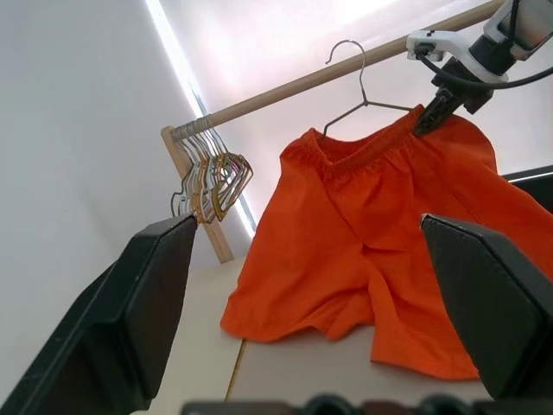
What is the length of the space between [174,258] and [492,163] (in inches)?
17.44

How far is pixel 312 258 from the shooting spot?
460 mm

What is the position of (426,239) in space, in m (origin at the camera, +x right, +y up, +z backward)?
(0.047, -0.009, -0.106)

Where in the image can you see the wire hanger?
[365, 102]

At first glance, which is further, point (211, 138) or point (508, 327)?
point (211, 138)

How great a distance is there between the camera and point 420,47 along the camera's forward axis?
405 mm

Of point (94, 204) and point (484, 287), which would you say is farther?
point (94, 204)

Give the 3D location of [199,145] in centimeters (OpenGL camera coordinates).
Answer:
(-17.2, 14.3, -76.1)

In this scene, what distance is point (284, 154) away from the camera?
0.486m

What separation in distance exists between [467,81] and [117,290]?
16.89 inches

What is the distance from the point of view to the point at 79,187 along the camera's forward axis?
2.648ft

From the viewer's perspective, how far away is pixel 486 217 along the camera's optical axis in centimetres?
40.4

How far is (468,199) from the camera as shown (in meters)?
0.413

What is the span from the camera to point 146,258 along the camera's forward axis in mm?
71

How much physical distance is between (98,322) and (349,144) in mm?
442

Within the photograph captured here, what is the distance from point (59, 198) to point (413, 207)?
2.375ft

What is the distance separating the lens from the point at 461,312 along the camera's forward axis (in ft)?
0.277

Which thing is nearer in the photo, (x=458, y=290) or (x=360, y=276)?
(x=458, y=290)
